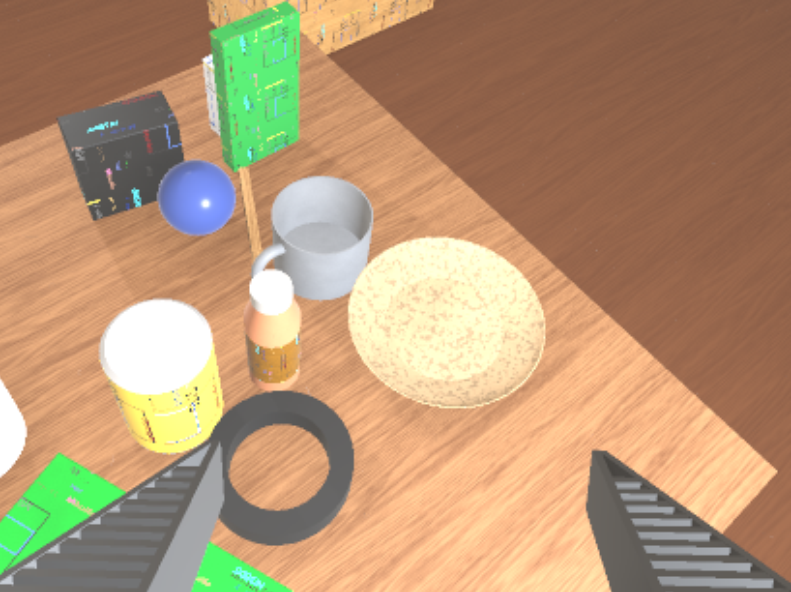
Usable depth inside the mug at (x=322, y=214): 6.2 centimetres
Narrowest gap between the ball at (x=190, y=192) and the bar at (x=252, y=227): 0.8 centimetres
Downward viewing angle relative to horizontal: 56°
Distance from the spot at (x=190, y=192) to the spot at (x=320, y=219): 12.4 centimetres
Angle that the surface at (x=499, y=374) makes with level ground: 25°
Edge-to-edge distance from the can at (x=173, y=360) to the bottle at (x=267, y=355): 2.6 centimetres
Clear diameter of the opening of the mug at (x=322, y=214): 8.3 centimetres
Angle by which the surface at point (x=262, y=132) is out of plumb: 0°
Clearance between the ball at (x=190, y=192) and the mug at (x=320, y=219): 4.3 centimetres
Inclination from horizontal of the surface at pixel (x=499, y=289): 25°
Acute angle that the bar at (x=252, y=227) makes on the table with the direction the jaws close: 75°
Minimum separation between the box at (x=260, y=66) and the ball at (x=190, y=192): 3.3 centimetres
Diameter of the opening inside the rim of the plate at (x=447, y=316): 17.0 centimetres
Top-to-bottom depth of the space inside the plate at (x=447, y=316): 1.8 centimetres
